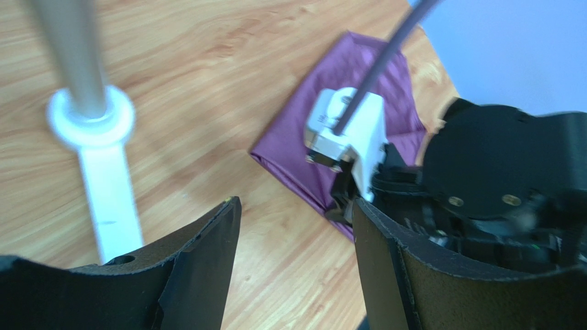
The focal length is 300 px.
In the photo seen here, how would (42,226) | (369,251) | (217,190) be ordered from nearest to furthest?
(369,251)
(42,226)
(217,190)

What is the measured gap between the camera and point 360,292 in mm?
374

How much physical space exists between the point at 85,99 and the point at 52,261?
0.434ft

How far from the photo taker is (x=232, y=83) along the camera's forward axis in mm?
337

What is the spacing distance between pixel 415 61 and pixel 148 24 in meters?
0.44

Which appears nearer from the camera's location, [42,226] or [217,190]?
[42,226]

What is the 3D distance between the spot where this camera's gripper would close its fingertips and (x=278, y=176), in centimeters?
19.6

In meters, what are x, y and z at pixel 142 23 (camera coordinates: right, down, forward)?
(-0.156, -0.145, 0.297)

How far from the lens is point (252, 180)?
0.33 meters

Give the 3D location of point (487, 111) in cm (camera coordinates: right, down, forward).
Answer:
(9.1, -2.7, 14.1)

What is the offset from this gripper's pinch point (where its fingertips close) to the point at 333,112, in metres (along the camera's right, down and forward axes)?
(0.024, -0.056, 0.048)

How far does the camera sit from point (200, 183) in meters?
0.30

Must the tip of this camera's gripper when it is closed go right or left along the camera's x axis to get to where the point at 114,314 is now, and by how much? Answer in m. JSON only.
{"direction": "left", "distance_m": 0.032}

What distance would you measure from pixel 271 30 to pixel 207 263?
352 mm

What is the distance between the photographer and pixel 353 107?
0.608 feet

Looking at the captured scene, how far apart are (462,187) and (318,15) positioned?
1.232ft

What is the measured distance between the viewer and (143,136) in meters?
0.28

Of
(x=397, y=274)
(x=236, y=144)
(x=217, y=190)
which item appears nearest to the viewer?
(x=397, y=274)

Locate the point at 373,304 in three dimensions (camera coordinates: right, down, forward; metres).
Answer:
(0.027, 0.049, 0.106)

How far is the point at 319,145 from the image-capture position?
0.20m

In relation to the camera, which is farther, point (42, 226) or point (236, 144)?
point (236, 144)

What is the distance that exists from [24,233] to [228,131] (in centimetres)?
18.8

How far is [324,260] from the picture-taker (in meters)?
0.35

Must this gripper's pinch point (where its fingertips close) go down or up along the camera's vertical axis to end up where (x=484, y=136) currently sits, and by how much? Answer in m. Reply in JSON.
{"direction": "up", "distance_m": 0.034}

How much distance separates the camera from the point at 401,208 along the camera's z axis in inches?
8.84

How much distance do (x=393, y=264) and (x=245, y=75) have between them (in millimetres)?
308

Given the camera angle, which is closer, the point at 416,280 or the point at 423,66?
the point at 416,280
